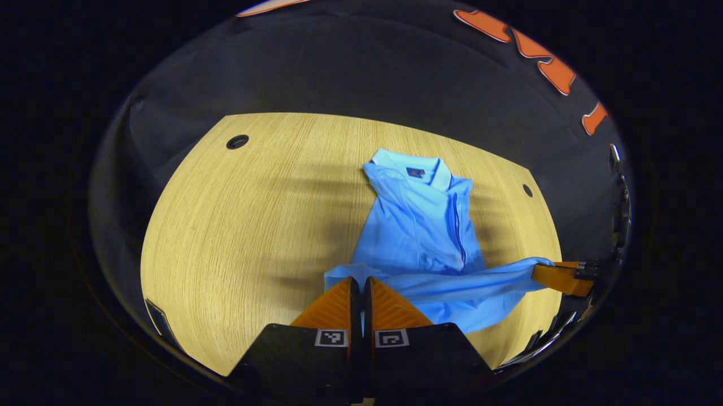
<question>Depth estimate for the spot at column 379, row 282, please. (Unit: cm) Just the number.</question>
<answer>13.9</answer>
<question>What's the camera depth reading for the spot at column 294, row 93, in cm? Just the number.</question>
<answer>33.6</answer>
<question>Order the spot at column 313, row 206 and the spot at column 493, row 119 by distance to the camera: which is closest?</question>
<answer>spot at column 313, row 206</answer>
<question>The spot at column 317, row 336 — depth, in cm? Just the number.</question>
<answer>6.2</answer>
<question>If I'm looking through this camera, how far away is the spot at column 345, row 94, in cm? Just the number.</question>
<answer>35.1</answer>
<question>Could you estimate how far the spot at column 268, row 98 is from the camera, in cm? Just the number.</question>
<answer>33.6</answer>
